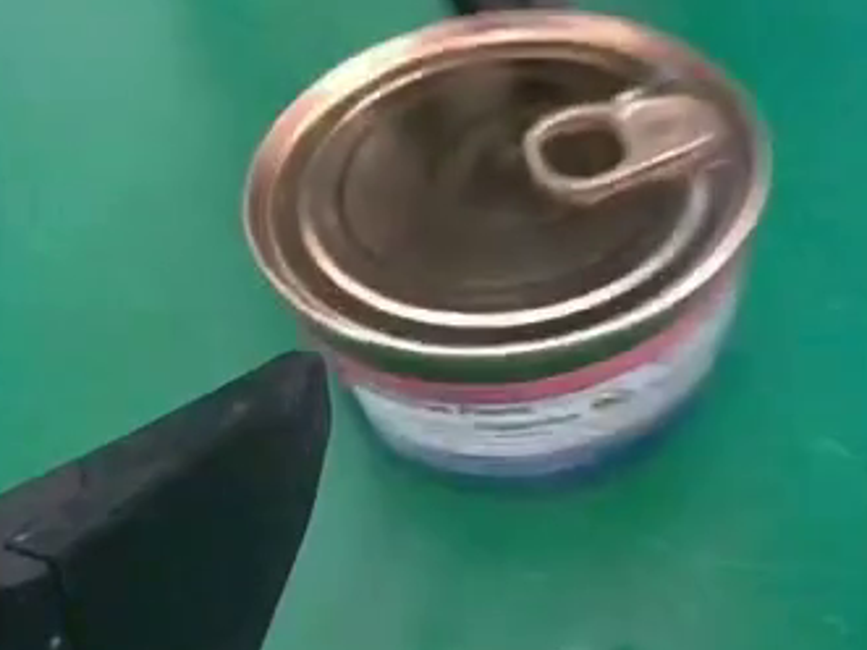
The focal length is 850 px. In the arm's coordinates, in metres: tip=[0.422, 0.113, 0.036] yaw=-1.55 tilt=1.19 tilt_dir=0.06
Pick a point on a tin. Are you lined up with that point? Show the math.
Tin: at (543, 336)
Going straight down, the gripper lands at: (643, 541)
Error right in the image ≈ -0.013 m
Error up in the image ≈ 0.008 m
Image right, in the arm's axes = (cos(yaw), sin(yaw)) = (cos(-1.55), sin(-1.55)) = (0.021, -1.000)
Image up, in the arm's axes = (-sin(yaw), cos(yaw)) = (1.000, 0.021)
Move = error right * image right + error up * image up = -0.013 * (0.021, -1.000) + 0.008 * (1.000, 0.021) = (0.008, 0.013) m
New position = tip + move = (0.422, 0.113) + (0.008, 0.013) = (0.430, 0.126) m
Length of the move = sqrt(0.008^2 + 0.013^2) = 0.015 m
Lined up (within 0.02 m)? 0.015 < 0.02, so yes
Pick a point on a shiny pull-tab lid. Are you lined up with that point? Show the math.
Shiny pull-tab lid: at (614, 145)
Going straight down, the gripper lands at: (643, 541)
Error right in the image ≈ -0.001 m
Error up in the image ≈ 0.047 m
Image right, in the arm's axes = (cos(yaw), sin(yaw)) = (cos(-1.55), sin(-1.55)) = (0.021, -1.000)
Image up, in the arm's axes = (-sin(yaw), cos(yaw)) = (1.000, 0.021)
Move = error right * image right + error up * image up = -0.001 * (0.021, -1.000) + 0.047 * (1.000, 0.021) = (0.047, 0.002) m
New position = tip + move = (0.422, 0.113) + (0.047, 0.002) = (0.469, 0.115) m
Length of the move = sqrt(0.047^2 + 0.002^2) = 0.047 m
Lined up (within 0.02 m)? 0.047 >= 0.02, so no
